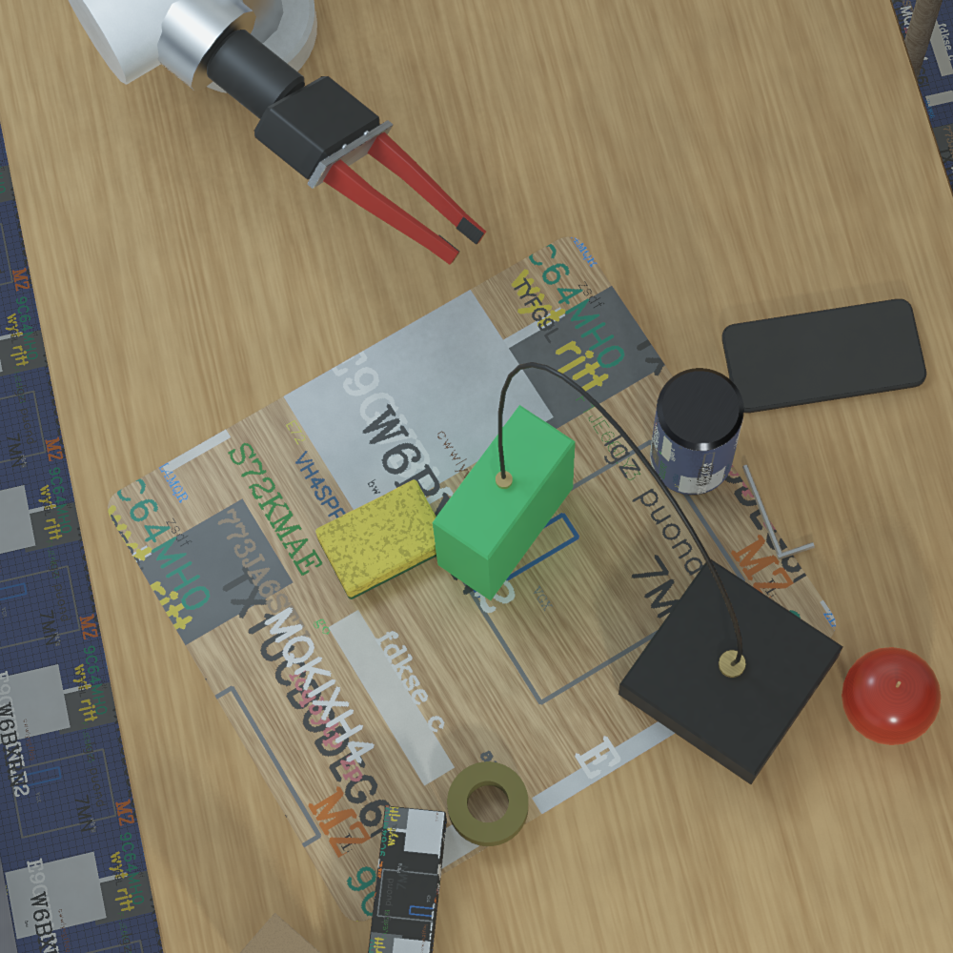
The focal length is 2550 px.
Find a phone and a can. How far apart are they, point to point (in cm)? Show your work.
Phone: pixel (824, 354), depth ≈ 205.3 cm
Can: pixel (696, 431), depth ≈ 191.6 cm
Gap in the image plane ≈ 13.2 cm
Depth gap = 205.3 - 191.6 = 13.7 cm
Total distance = √(gap in the image plane² + depth gap²) = √(13.2² + 13.7²) = 19.0 cm
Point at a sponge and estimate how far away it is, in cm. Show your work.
Position in the image: (379, 539)
Opposite edges: (331, 565), (434, 512)
Span in pixels = √((434 - 331)² + (565 - 512)²) = 116 px
Real span ≈ 9.0 cm
Distance = focal length × real span / span in pixels = 2550 × 9.0 / 116 = 197.8 cm
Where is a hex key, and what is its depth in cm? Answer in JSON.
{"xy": [768, 523], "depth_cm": 201.5}
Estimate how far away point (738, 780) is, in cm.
195.9
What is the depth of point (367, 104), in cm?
213.8
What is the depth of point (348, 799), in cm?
196.0
